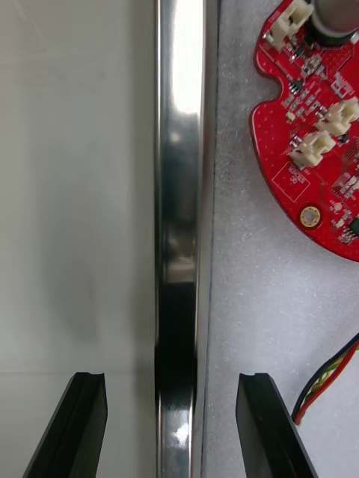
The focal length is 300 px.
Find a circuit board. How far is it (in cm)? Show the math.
Location: (308, 146)
Edges: (304, 14), (304, 232)
Size in pixels = 232 - 14 = 218 px
Physical size ≈ 5.4 cm
Depth = focal length · physical size / size in pixels = 300 · 5.4 / 218 = 7.4 cm
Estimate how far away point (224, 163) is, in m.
0.09
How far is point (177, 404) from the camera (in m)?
0.09
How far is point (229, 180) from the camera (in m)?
0.09
